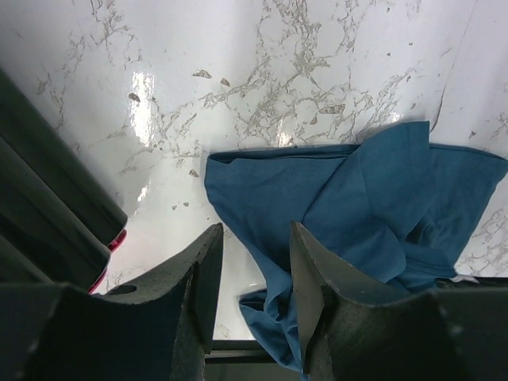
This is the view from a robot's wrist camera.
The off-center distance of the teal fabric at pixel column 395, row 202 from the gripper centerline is 14.5 centimetres right.
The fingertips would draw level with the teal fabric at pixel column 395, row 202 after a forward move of 11.6 centimetres.
